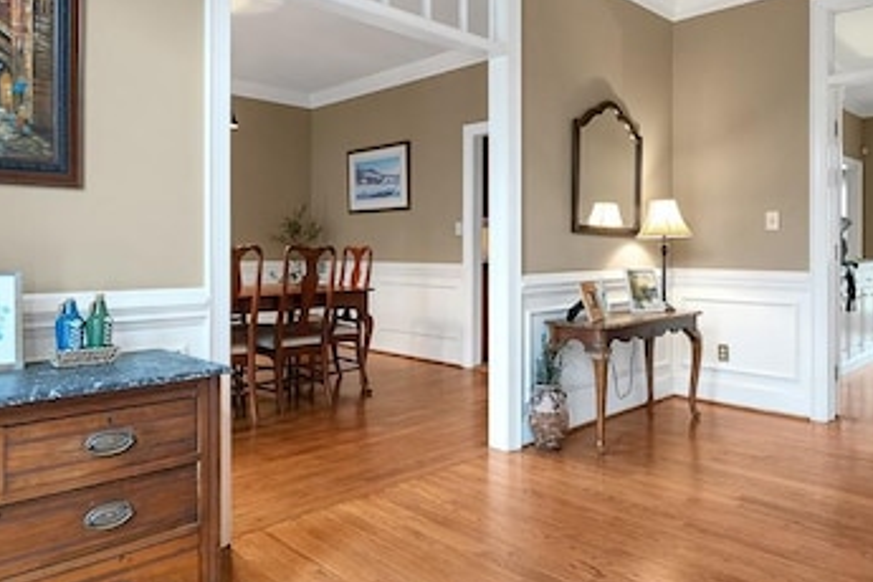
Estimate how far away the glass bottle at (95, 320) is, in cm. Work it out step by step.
Edge pixels: (97, 293), (97, 348)
Physical size: about 15.4 cm
Apparent size = 348 - 293 = 55 px
Focal length: about 700 px
Distance from the camera = focal length * physical size / apparent size = 700 * 15.4 / 55 = 196.0 cm
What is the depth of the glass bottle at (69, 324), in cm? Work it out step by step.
Edge pixels: (68, 297), (68, 351)
Physical size: about 14.8 cm
Apparent size = 351 - 297 = 54 px
Distance from the camera = focal length * physical size / apparent size = 700 * 14.8 / 54 = 191.9 cm
